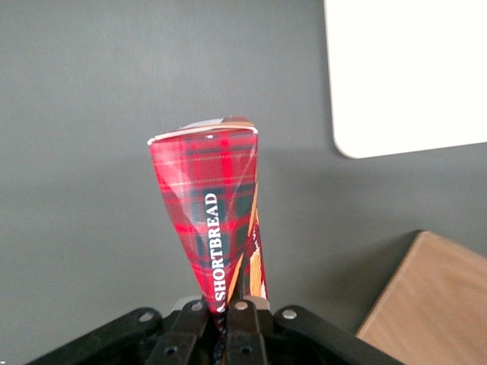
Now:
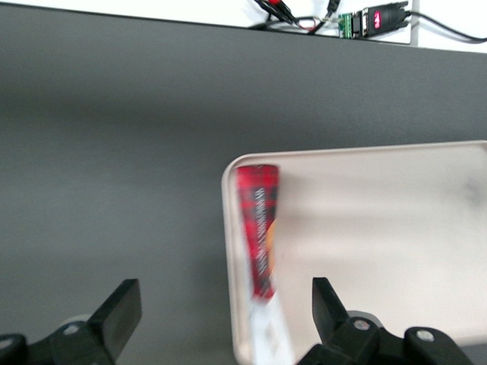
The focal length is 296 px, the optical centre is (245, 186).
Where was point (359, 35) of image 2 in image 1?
out of view
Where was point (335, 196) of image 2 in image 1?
out of view
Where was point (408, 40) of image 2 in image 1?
out of view
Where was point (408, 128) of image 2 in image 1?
out of view
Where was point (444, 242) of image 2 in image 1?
out of view
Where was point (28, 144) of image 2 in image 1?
out of view
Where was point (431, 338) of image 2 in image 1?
on the gripper
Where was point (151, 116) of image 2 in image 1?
out of view
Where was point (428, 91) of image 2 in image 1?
out of view
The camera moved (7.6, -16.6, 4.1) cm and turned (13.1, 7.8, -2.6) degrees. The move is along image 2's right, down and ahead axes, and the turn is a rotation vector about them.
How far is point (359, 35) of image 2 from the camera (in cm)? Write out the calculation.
Same point in image 1: out of view, so can't triangulate
Depth: about 42.2 cm
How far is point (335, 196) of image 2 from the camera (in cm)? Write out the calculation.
Same point in image 1: out of view, so can't triangulate
Depth: about 38.6 cm
